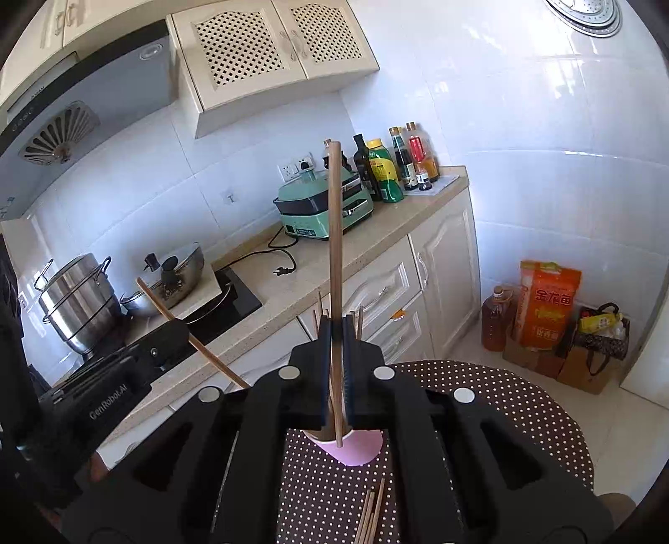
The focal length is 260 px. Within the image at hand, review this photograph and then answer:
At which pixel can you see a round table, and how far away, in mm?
(523,402), 265 mm

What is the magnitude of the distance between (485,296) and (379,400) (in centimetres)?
122.7

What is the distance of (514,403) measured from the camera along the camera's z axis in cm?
27.2

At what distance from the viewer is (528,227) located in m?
0.756

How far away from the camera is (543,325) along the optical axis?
77.5cm

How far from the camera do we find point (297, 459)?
33.8cm

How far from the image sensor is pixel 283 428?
61 millimetres

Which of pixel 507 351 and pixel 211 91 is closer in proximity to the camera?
pixel 211 91

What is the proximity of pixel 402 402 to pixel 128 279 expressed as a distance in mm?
1124

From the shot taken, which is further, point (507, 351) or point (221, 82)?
point (507, 351)

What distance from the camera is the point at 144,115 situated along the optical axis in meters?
0.680

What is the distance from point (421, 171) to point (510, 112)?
0.410 m

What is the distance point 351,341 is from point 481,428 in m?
0.059

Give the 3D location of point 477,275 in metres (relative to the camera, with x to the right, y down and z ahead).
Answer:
(0.639, 0.067, 1.044)

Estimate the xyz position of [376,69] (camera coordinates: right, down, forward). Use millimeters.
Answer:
(175, -825, 881)

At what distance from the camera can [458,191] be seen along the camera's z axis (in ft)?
2.808

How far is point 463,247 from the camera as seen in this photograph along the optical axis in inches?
36.75

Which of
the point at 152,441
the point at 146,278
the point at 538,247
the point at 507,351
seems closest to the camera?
the point at 152,441
